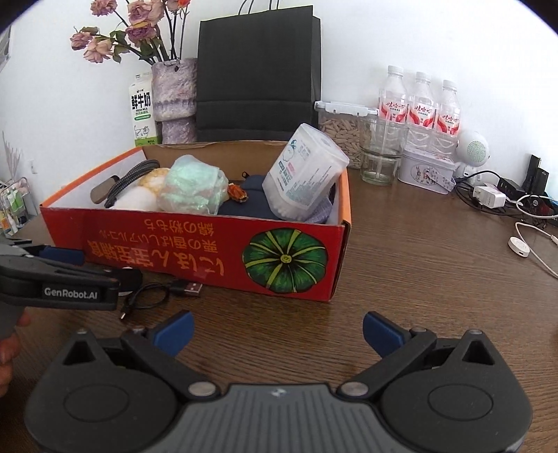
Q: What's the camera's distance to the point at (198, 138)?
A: about 52.1 cm
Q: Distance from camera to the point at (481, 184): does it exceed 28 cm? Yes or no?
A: yes
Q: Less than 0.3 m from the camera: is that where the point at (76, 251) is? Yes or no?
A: yes
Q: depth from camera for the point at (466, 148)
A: about 40.8 cm
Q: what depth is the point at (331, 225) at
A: about 15.7 cm
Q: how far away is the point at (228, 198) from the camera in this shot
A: about 25.3 cm
